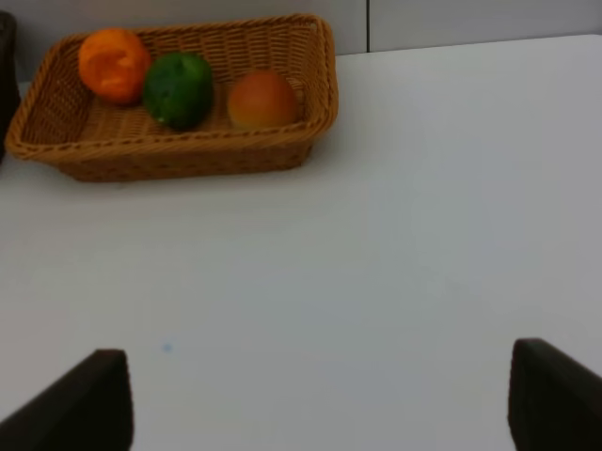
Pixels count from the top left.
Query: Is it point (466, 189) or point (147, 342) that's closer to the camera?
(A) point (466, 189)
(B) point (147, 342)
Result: B
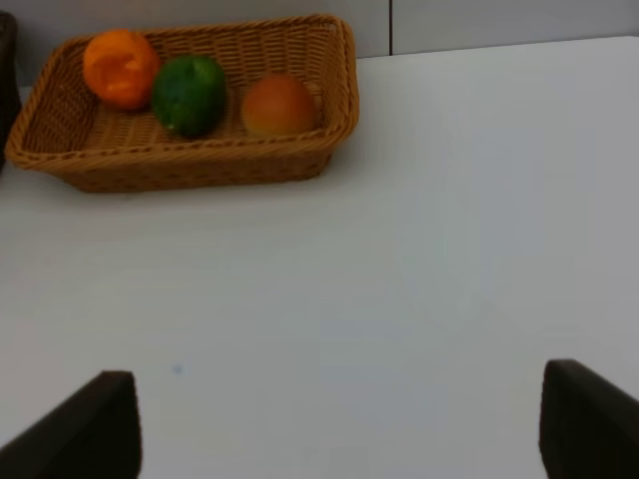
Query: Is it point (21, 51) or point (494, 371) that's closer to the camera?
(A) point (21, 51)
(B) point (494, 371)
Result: B
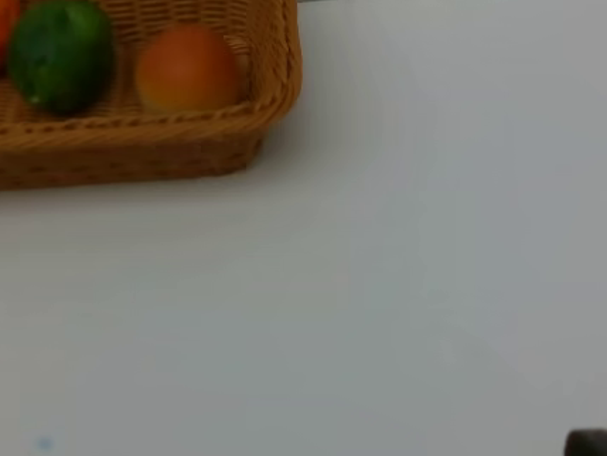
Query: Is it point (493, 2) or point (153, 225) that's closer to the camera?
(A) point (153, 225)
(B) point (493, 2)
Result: A
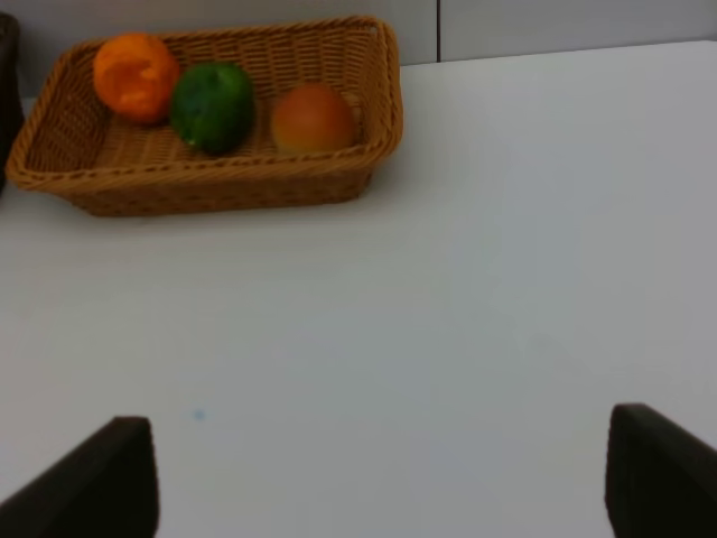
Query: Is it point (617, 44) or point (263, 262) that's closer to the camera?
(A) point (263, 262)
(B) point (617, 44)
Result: A
